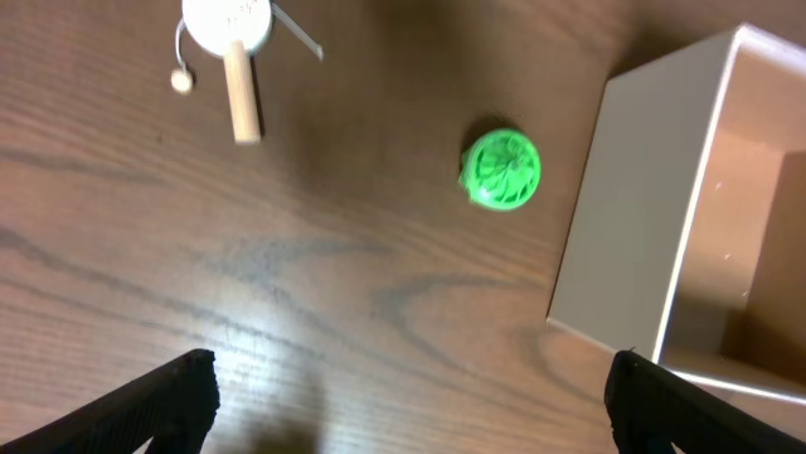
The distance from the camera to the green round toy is 26.6 cm.
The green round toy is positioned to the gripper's right.
